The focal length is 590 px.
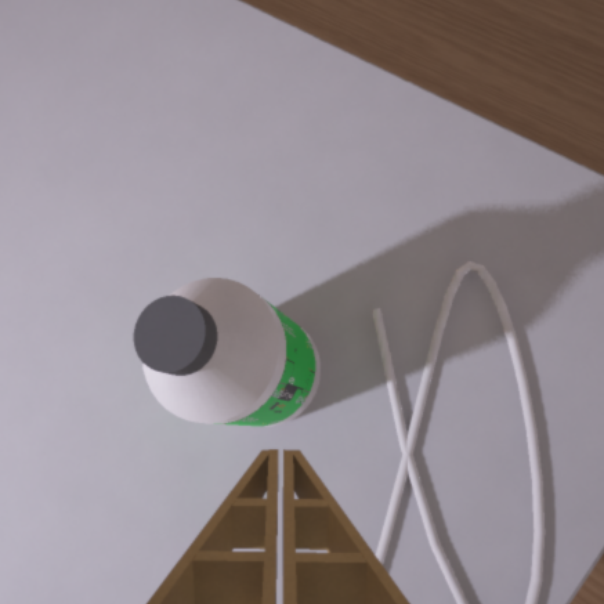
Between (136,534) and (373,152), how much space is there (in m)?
0.27

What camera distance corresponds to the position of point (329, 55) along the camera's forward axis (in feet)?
1.28

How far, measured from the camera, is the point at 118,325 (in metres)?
0.38

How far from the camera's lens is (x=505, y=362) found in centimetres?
32.5

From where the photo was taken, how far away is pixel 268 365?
0.25 meters

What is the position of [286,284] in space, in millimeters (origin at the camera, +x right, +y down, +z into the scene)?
(-9, -11, 362)

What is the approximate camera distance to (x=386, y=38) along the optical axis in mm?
1165

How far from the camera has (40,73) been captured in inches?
17.46

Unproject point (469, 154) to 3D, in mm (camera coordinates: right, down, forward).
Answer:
(99, -88, 354)

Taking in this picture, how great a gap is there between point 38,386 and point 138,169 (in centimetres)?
16.0

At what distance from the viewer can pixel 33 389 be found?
1.268 feet

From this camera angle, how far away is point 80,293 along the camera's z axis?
0.39 meters

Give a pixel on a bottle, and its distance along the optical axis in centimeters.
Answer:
(225,355), 24.0 centimeters
